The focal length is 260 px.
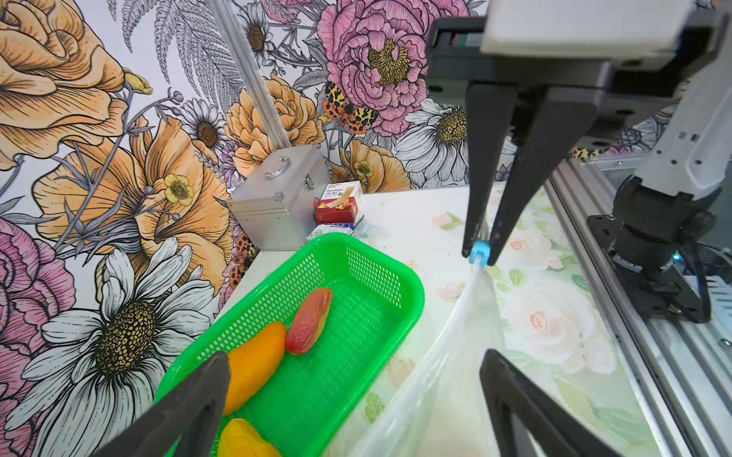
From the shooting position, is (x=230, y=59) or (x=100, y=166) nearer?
(x=100, y=166)

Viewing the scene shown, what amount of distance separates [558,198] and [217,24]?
0.884 meters

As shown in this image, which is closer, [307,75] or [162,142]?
[162,142]

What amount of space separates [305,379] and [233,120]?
1.952ft

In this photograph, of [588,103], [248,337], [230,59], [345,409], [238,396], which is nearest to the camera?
[588,103]

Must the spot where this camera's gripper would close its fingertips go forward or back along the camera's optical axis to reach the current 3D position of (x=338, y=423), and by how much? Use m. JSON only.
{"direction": "forward", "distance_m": 0.195}

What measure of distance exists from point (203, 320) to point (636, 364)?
735 mm

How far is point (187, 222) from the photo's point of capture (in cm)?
53.4

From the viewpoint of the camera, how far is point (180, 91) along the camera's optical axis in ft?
1.753

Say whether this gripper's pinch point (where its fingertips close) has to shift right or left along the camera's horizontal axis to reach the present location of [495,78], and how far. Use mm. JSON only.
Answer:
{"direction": "right", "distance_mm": 63}

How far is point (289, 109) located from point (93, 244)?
21.12 inches

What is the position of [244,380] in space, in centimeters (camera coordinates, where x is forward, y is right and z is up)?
(39.4, -17.4, -22.9)

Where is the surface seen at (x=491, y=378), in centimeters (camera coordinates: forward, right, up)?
(8.9, 4.6, -5.1)

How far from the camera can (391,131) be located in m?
0.717

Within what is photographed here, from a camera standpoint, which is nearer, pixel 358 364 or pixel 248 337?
pixel 358 364

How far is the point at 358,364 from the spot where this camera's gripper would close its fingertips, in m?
0.369

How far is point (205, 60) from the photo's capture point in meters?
0.593

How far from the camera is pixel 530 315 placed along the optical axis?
41.0 cm

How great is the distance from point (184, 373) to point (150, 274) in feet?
0.607

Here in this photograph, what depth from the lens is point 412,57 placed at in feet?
1.956

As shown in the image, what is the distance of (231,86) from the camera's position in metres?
0.662

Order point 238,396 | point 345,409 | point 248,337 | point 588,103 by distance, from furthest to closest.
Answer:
point 248,337
point 238,396
point 345,409
point 588,103

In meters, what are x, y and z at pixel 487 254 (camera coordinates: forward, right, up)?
(0.140, 0.070, -0.017)

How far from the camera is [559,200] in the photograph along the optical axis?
1.851 ft

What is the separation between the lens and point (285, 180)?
2.046ft

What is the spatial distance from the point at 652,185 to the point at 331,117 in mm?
656

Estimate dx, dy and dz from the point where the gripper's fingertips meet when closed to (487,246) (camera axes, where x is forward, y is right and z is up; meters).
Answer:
(0.046, 0.071, 0.037)
